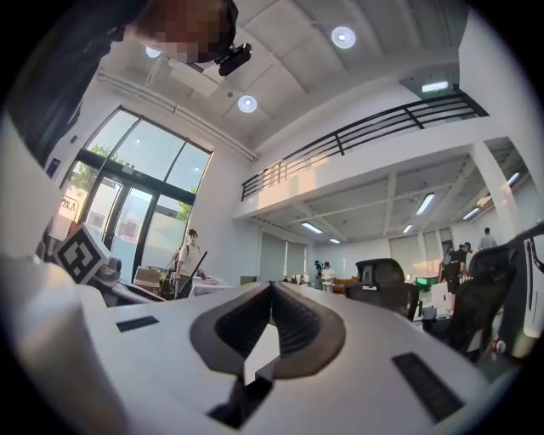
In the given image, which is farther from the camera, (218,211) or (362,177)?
(218,211)

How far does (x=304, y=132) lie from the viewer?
3.114 meters

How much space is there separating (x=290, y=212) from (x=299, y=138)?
217.0 cm

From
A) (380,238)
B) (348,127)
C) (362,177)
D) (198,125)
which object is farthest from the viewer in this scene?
(380,238)

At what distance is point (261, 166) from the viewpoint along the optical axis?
4048 mm

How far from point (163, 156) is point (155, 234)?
208.1 centimetres

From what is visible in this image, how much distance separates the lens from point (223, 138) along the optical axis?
3.683m

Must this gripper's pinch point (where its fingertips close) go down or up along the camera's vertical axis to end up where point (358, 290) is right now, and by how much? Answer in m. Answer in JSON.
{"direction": "down", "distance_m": 0.422}

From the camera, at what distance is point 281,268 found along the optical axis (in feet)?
16.958

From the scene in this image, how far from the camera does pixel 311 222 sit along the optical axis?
3.940 m

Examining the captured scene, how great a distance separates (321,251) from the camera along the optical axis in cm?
661.2

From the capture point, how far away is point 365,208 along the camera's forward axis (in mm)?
3072

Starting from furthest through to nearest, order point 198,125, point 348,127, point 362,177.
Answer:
point 198,125
point 348,127
point 362,177

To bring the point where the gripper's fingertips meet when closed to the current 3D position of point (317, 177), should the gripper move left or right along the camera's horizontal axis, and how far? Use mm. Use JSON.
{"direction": "right", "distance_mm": 775}

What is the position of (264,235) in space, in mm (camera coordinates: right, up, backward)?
(-337, -666, -4737)

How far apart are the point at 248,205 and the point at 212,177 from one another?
1.410 m

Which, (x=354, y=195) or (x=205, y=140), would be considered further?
(x=205, y=140)

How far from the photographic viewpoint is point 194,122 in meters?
2.966

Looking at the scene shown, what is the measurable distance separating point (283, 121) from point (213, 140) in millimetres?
2376

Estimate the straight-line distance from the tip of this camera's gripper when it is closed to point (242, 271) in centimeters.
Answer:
407.4

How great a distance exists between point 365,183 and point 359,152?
0.803 meters

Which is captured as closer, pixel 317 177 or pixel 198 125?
pixel 317 177

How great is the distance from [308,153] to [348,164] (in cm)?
113.3

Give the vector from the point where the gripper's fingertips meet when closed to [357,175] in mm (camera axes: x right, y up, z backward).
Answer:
(1254, 690, -1548)

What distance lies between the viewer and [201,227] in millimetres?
3053

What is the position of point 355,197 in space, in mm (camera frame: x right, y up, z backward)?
(1897, 476, -2644)

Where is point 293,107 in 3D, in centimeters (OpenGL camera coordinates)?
(65.2, 363.5, -339.2)
